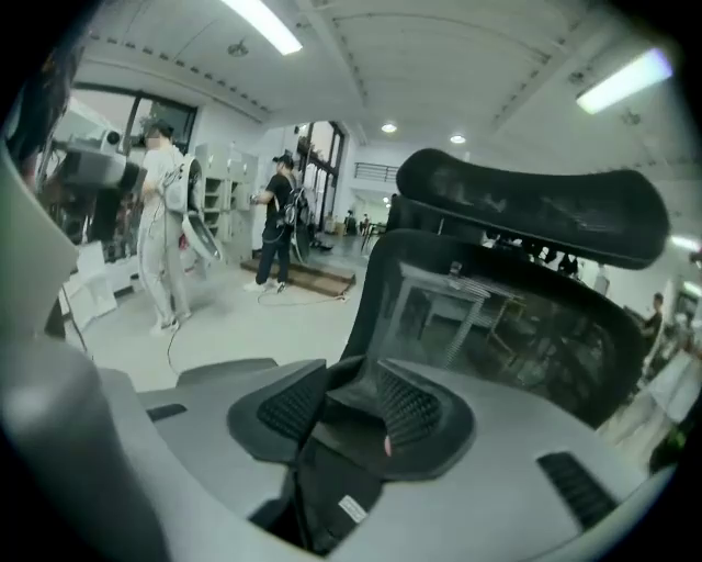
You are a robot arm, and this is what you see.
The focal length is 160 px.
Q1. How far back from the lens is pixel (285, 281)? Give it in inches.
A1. roughly 82.5 in

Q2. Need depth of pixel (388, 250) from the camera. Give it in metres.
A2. roughly 0.358 m

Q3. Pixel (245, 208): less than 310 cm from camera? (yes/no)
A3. yes

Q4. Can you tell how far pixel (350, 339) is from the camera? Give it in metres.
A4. roughly 0.384 m

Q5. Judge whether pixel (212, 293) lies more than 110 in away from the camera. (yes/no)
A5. no

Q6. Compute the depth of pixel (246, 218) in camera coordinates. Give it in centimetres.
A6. roughly 226.1 cm

